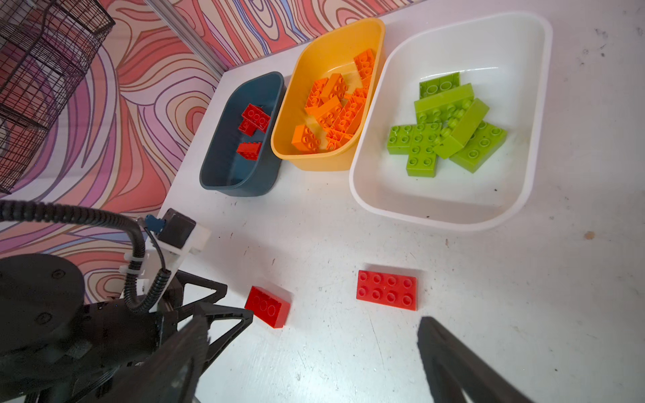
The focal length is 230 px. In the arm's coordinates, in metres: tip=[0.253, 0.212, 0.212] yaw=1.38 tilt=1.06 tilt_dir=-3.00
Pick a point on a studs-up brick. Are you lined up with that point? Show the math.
Studs-up brick: pixel (387, 289)
Spot straight below the gripper: (400, 329)
Gap right in the image ≈ -0.003 m
Gap up in the image ≈ 0.036 m
Image right, in the arm's axes = (cos(yaw), sin(yaw)) = (cos(1.38), sin(1.38)) = (0.190, 0.982)
Image up, in the arm's axes = (-sin(yaw), cos(yaw)) = (-0.982, 0.190)
Move = gap right × image right + gap up × image up = -0.003 × (0.190, 0.982) + 0.036 × (-0.982, 0.190) = (-0.036, 0.004) m
New position = tip + move = (0.253, 0.212) + (-0.036, 0.004) = (0.217, 0.216) m
Length of the move = √((-0.036)² + 0.004²) = 0.036 m
Lined up (within 0.02 m)? 0.036 ≥ 0.02, so no
